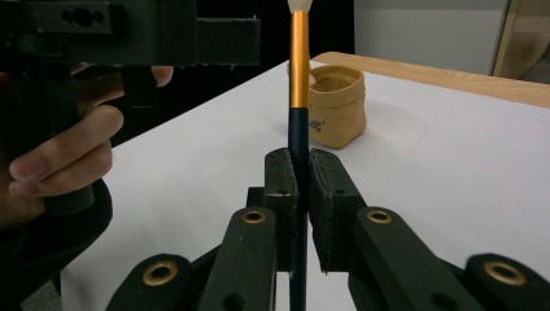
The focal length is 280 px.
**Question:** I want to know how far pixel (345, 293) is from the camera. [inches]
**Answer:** 8.0 in

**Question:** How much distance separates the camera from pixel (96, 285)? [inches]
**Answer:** 10.1 in

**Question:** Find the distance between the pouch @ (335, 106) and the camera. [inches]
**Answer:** 11.9 in

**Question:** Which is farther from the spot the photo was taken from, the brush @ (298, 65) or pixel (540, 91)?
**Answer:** Pixel (540, 91)

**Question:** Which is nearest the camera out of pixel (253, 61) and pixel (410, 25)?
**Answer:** Pixel (253, 61)

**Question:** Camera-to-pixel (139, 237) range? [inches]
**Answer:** 11.5 in

